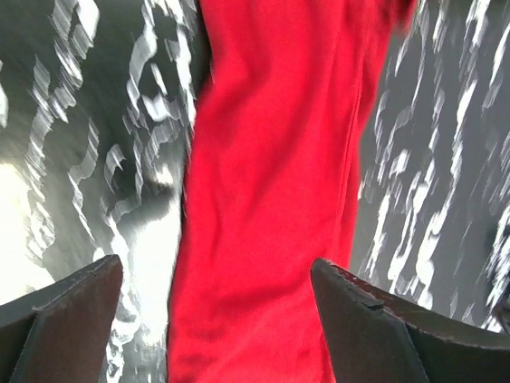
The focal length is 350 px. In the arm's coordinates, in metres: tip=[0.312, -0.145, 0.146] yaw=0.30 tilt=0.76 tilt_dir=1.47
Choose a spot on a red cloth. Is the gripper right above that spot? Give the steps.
Red cloth: at (285, 104)
Where the gripper would land: (156, 215)
Error right in the image ≈ 0.102 m
Error up in the image ≈ 0.088 m
Image right, in the arm's axes = (cos(yaw), sin(yaw)) = (cos(0.30), sin(0.30)) = (0.955, 0.296)
Image up, in the arm's axes = (-sin(yaw), cos(yaw)) = (-0.296, 0.955)
Move = error right × image right + error up × image up = 0.102 × (0.955, 0.296) + 0.088 × (-0.296, 0.955) = (0.071, 0.114) m
New position = tip + move = (0.312, -0.145) + (0.071, 0.114) = (0.383, -0.031) m
Length of the move = √(0.071² + 0.114²) = 0.134 m
Lined up (within 0.02 m)? 0.134 ≥ 0.02, so no
